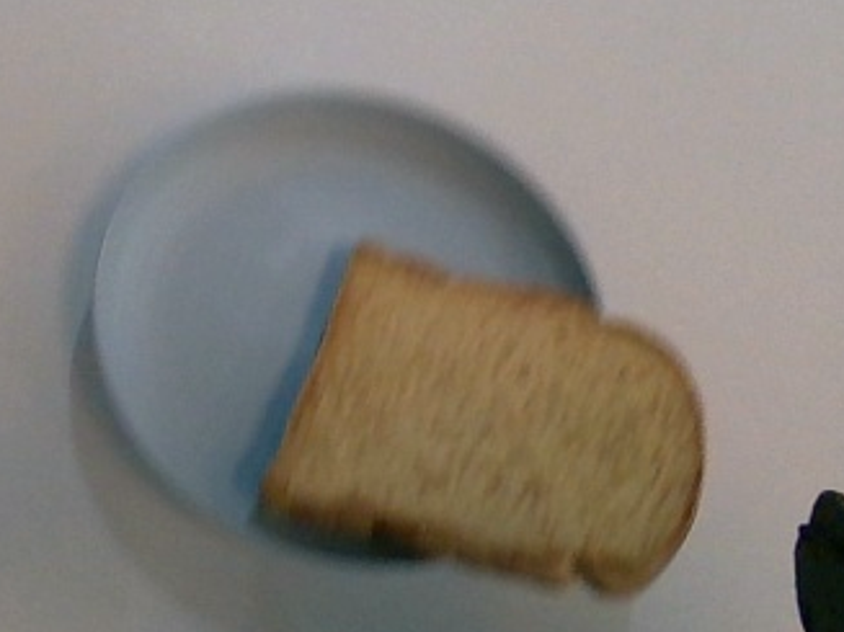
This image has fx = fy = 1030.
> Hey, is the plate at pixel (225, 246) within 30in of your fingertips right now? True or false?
True
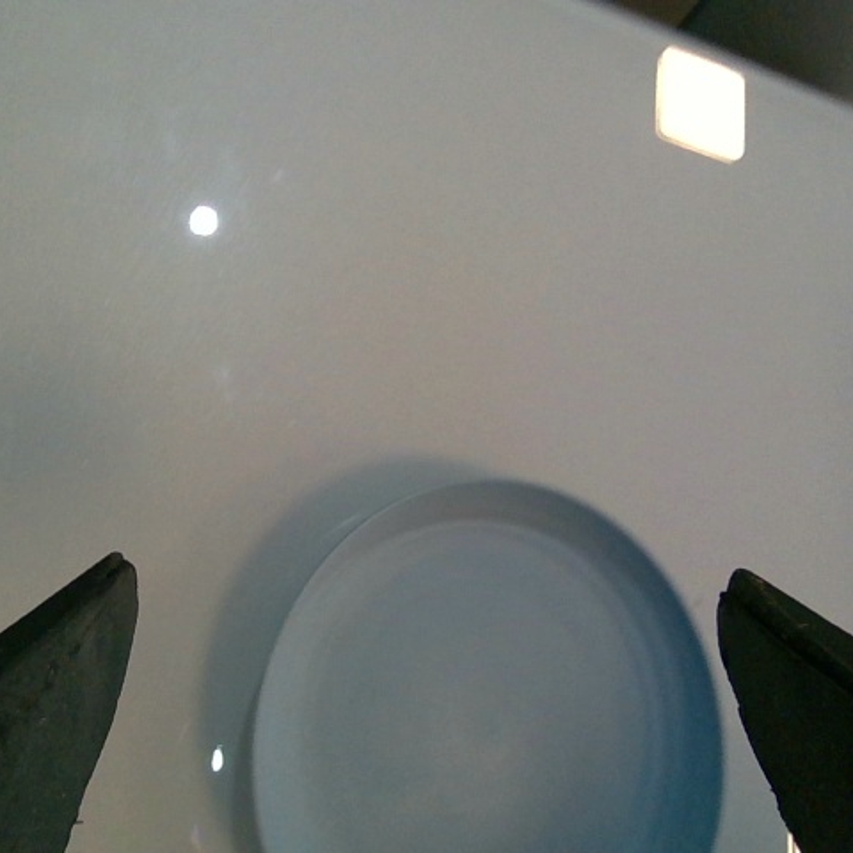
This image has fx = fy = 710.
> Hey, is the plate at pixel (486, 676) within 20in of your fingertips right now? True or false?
True
